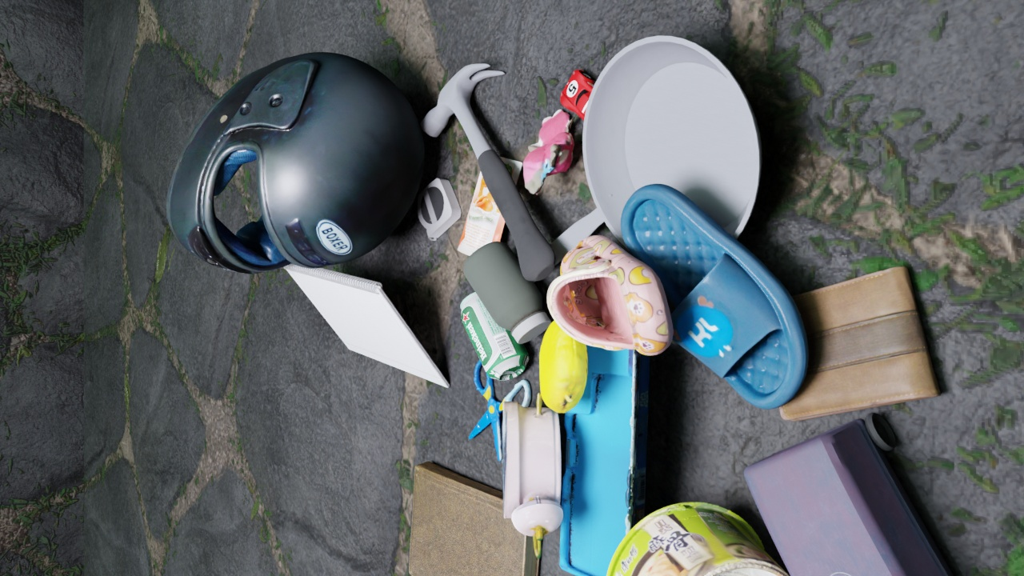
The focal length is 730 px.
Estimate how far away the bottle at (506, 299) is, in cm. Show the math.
Edges: (477, 249), (538, 336)
Real size ≈ 11.7 cm
Size in pixels = √((538 − 477)² + (336 − 249)²) = 106 px
Depth = focal length × real size ÷ size in pixels = 730 × 11.7 ÷ 106 = 80.6 cm
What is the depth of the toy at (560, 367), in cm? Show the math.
Edges: (556, 322), (556, 412)
Real size ≈ 8.6 cm
Size in pixels = 412 − 322 = 90 px
Depth = focal length × real size ÷ size in pixels = 730 × 8.6 ÷ 90 = 69.8 cm
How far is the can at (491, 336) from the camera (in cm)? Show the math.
Edges: (460, 302), (523, 372)
Real size ≈ 10.7 cm
Size in pixels = √((523 − 460)² + (372 − 302)²) = 94 px
Depth = focal length × real size ÷ size in pixels = 730 × 10.7 ÷ 94 = 83.1 cm
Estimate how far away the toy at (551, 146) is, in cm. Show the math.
Edges: (570, 115), (529, 193)
Real size ≈ 9.3 cm
Size in pixels = √((570 − 529)² + (193 − 115)²) = 88 px
Depth = focal length × real size ÷ size in pixels = 730 × 9.3 ÷ 88 = 77.1 cm
